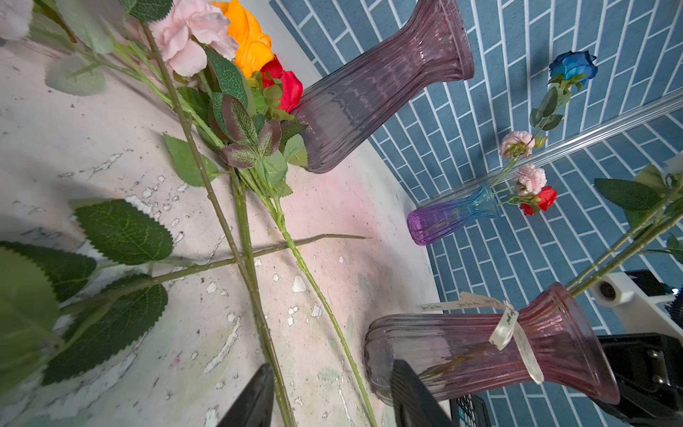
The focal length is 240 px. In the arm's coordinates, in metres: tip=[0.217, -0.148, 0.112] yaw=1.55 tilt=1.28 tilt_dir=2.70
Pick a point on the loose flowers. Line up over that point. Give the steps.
Loose flowers: pixel (221, 48)
Where the gripper would land: (187, 386)
Error right in the image ≈ -0.071 m, ignoring height (the point only appears right of the landing spot because of the viewpoint)
Error up in the image ≈ 0.223 m
Image right, in the arm's axes = (cos(yaw), sin(yaw)) = (cos(1.55), sin(1.55)) = (0.021, 1.000)
Image up, in the arm's axes = (-sin(yaw), cos(yaw)) = (-1.000, 0.021)
Move = error right × image right + error up × image up = -0.071 × (0.021, 1.000) + 0.223 × (-1.000, 0.021) = (-0.224, -0.066) m
New position = tip + move = (0.217, -0.148) + (-0.224, -0.066) = (-0.007, -0.214) m
Length of the move = √((-0.224)² + (-0.066)²) = 0.234 m
Lined up already (within 0.02 m)? 0.234 ≥ 0.02, so no
